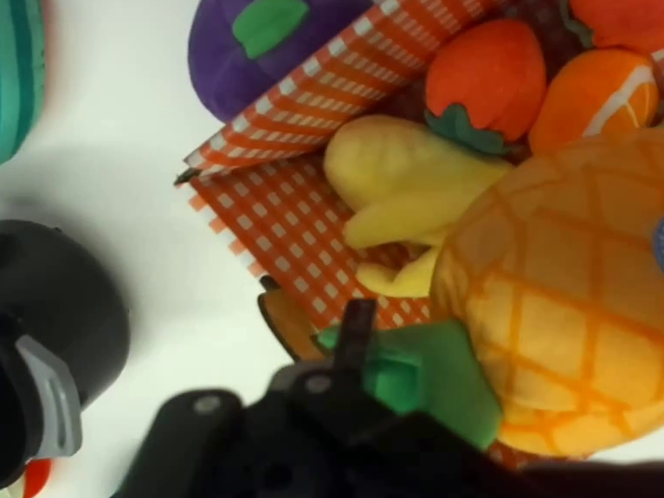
> What is the depth value of the surface at (x=164, y=268) (cm)?
Depth: 36.7cm.
> Is the distance from the camera to the surface at (x=48, y=447) smaller than the distance from the camera to the surface at (x=641, y=355)? True or false?
False.
> The surface at (x=140, y=404) or the green leafy crown @ (x=464, y=375): which one is farther away from the camera?
The farther one is the surface at (x=140, y=404).
> How far from the camera would you say the surface at (x=578, y=279) is (cm)?
Looks like 14.4cm.
> If I drew a straight line from the surface at (x=48, y=447) to the green leafy crown @ (x=464, y=375), how long would it be (cm)?
Somewhere around 24.1cm.
> At what distance from the camera does the surface at (x=184, y=225) appear (cm)?
35.4cm from the camera.
> Where along the depth axis is the surface at (x=628, y=66), counting from the camera (cm)?
It's roughly 22.9cm from the lens.
> Could you work out the distance between the surface at (x=164, y=268) and the surface at (x=184, y=225) (cm)?
Looks like 3.0cm.
